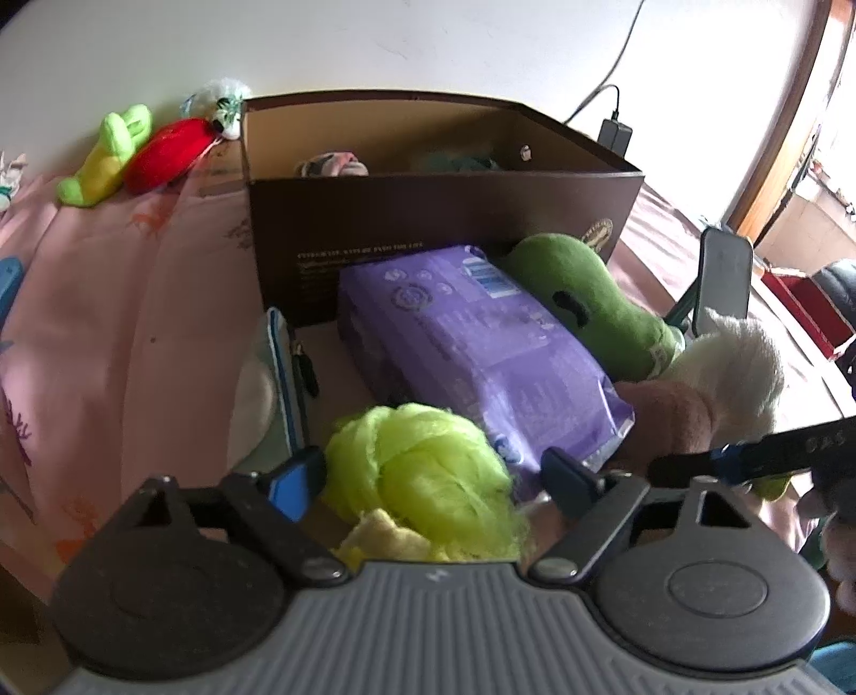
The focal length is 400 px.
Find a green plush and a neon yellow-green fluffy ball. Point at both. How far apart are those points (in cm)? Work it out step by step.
Green plush: pixel (557, 269), depth ≈ 23.5 cm
Neon yellow-green fluffy ball: pixel (417, 462), depth ≈ 11.9 cm
Gap in the image plane ≈ 11.6 cm
Depth gap = 23.5 − 11.9 = 11.6 cm
Total distance = √(gap in the image plane² + depth gap²) = √(11.6² + 11.6²) = 16.4 cm
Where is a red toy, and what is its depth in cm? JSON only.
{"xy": [180, 143], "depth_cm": 35.2}
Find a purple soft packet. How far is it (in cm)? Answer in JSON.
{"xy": [438, 329], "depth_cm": 18.6}
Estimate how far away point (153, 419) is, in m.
0.191
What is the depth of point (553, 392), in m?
0.171
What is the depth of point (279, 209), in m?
0.178
